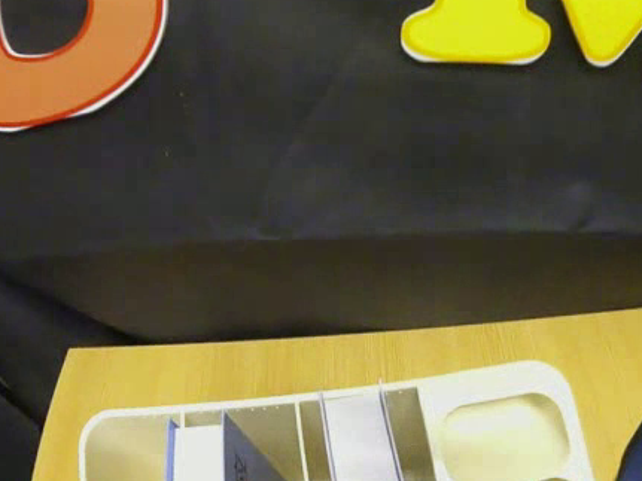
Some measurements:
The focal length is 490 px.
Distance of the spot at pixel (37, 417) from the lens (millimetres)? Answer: 743 millimetres
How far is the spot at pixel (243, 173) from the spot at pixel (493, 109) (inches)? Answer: 8.1 inches
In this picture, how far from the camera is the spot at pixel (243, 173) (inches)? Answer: 15.2 inches
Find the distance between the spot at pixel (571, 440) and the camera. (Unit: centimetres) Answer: 22.8 centimetres
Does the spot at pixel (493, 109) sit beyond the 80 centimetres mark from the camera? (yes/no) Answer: no
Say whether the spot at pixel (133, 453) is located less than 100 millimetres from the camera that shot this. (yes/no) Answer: no
